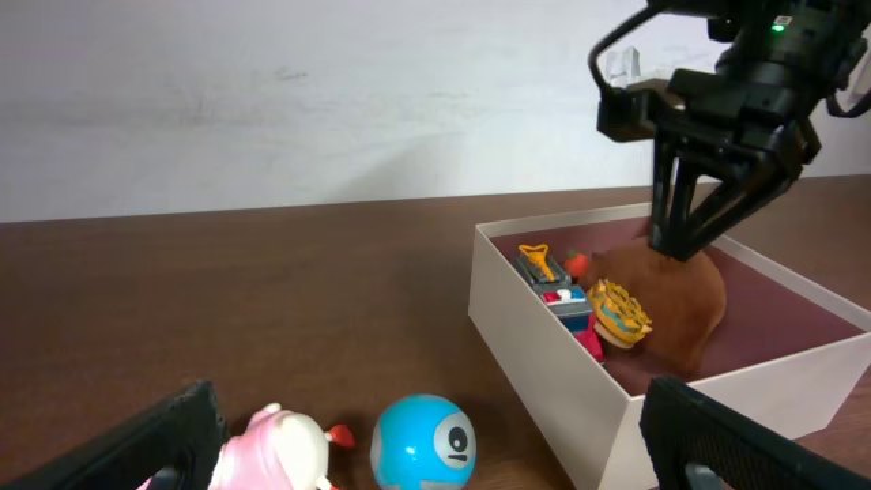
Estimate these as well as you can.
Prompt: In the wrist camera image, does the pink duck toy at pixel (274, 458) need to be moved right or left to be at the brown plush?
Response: right

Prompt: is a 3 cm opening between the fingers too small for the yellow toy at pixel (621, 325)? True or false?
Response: True.

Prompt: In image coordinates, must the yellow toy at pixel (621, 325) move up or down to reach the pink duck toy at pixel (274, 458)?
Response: down

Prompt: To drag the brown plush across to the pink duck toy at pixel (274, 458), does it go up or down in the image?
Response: down

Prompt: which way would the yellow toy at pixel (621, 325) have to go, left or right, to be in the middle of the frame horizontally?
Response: left

